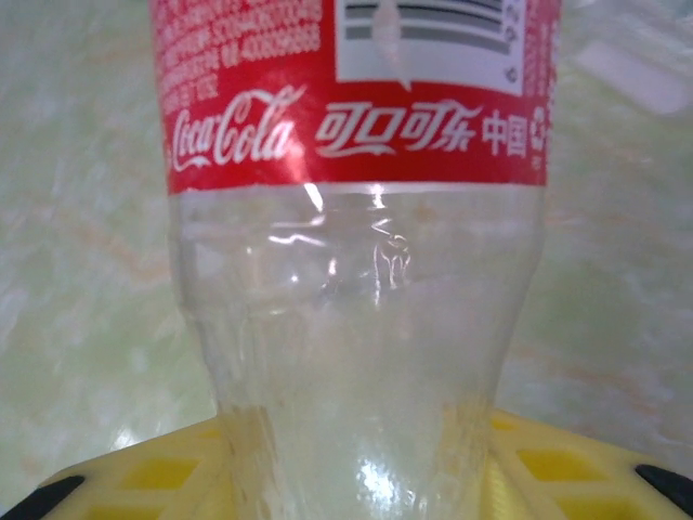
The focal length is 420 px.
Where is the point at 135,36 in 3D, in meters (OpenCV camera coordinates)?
(-0.184, -0.193, 0.358)

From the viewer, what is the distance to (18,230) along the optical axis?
30.3cm

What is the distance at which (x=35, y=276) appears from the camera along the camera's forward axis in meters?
0.289

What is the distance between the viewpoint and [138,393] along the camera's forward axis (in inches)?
10.08

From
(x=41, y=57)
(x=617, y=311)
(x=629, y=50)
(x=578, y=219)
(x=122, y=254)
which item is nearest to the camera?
(x=617, y=311)

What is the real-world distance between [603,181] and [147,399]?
0.322 meters

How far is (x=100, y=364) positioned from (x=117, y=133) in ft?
0.578

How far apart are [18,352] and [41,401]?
0.038 metres

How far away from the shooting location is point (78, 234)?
0.975 feet

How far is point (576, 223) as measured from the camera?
0.268 meters

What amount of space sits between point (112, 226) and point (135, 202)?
0.024m

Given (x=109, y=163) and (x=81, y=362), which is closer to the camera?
(x=81, y=362)

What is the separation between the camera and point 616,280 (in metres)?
0.254

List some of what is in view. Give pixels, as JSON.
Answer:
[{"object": "Coca-Cola bottle", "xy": [347, 270]}]

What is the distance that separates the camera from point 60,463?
0.246 metres

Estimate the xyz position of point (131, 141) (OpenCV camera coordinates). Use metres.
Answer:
(-0.167, -0.092, 0.321)

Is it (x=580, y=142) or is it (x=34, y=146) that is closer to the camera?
(x=580, y=142)

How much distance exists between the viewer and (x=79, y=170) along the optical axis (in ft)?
1.037
